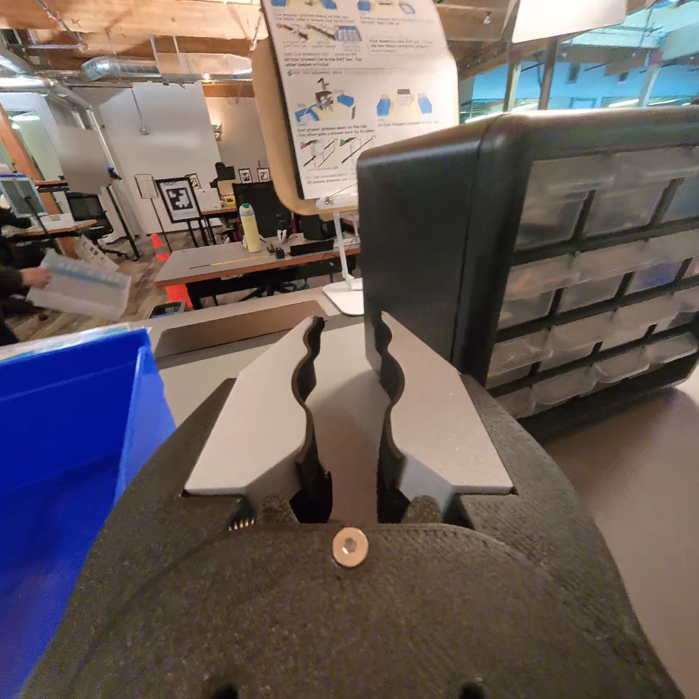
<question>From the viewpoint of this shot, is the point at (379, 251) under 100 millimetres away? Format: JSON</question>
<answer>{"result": false}</answer>
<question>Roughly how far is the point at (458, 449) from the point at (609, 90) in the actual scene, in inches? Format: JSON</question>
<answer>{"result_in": 310.7}</answer>
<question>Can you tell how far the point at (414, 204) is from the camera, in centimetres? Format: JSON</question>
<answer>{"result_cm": 17.2}</answer>
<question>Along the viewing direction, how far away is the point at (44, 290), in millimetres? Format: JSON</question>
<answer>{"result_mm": 1262}</answer>
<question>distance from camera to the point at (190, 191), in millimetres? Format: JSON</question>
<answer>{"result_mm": 2303}</answer>
